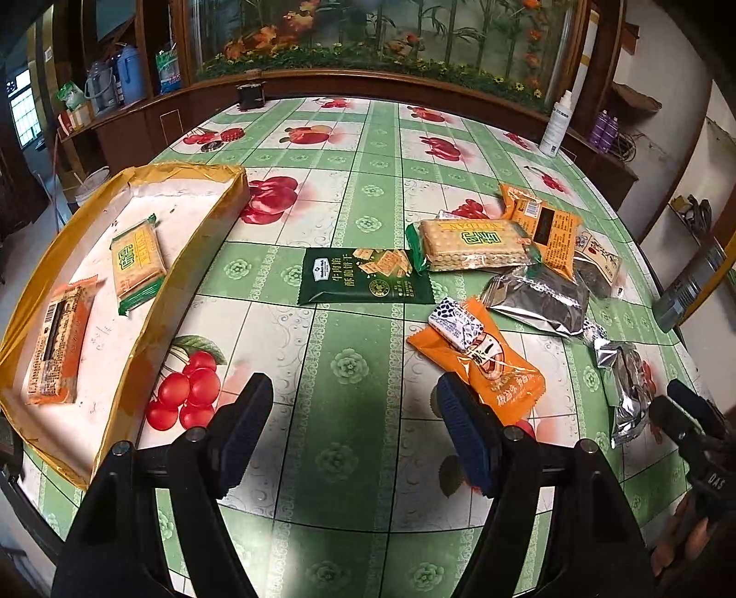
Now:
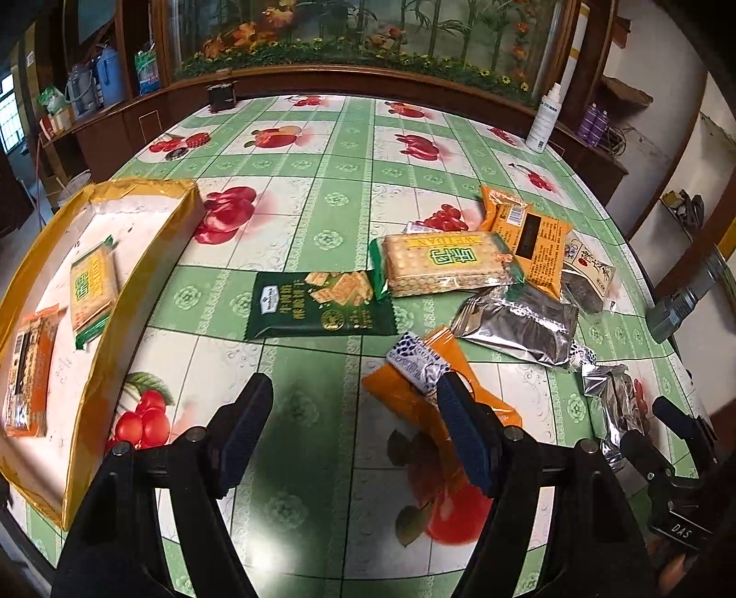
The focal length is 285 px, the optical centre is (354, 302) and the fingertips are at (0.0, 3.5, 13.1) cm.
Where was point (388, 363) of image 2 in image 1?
[429, 325]
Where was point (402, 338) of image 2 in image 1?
[442, 303]
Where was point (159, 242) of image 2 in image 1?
[211, 218]
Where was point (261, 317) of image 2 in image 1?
[314, 284]
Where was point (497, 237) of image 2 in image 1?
[517, 225]
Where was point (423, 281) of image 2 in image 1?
[456, 257]
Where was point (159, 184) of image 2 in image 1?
[205, 168]
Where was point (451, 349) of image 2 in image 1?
[482, 316]
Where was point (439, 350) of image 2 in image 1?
[473, 313]
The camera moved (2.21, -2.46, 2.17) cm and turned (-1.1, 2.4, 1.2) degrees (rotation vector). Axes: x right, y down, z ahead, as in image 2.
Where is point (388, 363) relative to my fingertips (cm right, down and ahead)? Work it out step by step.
Same point in image 1: (429, 325)
Lens distortion: small
With the camera's turn undone = (429, 325) rotated by (1.1, -2.4, -1.2) degrees = (417, 318)
Disparity in y = 318 - 363 = -45 px
Pixels from centre = 318 - 302 = 16 px
Depth = (focal length · move down - pixels from centre · move ahead) / disparity = (285 · (-2.46) - 16 · 2.17) / (-45) = (-701.1 - 34.72) / (-45) = -735.82 / (-45) = 16.4 cm
Right of the camera = (x - centre x) · depth / focal length = (388 - 354) · 16.4 / 285 = 2.0 cm
Down from the camera = (y - centre y) · depth / focal length = (363 - 302) · 16.4 / 285 = 3.5 cm
From the fingertips = (right, down, depth) - fingertips = (2.0, 3.5, 16.4) - (0.0, 3.5, 13.1) = (2.0, 0.0, 3.3) cm
Between the fingers? no
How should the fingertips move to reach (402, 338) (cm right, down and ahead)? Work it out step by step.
Same point in image 1: (442, 303)
Lens distortion: small
With the camera's turn undone = (442, 303) rotated by (1.1, -2.4, -1.2) degrees = (429, 296)
Disparity in y = 296 - 338 = -42 px
Pixels from centre = 296 - 302 = -6 px
Depth = (focal length · move down - pixels from centre · move ahead) / disparity = (285 · (-2.46) - (-6) · 2.17) / (-42) = (-701.1 - (-13.02)) / (-42) = -688.08 / (-42) = 16.4 cm
Right of the camera = (x - centre x) · depth / focal length = (402 - 354) · 16.4 / 285 = 2.8 cm
Down from the camera = (y - centre y) · depth / focal length = (338 - 302) · 16.4 / 285 = 2.1 cm
From the fingertips = (right, down, depth) - fingertips = (2.8, 2.1, 16.4) - (0.0, 3.5, 13.1) = (2.8, -1.4, 3.3) cm
Between the fingers? no
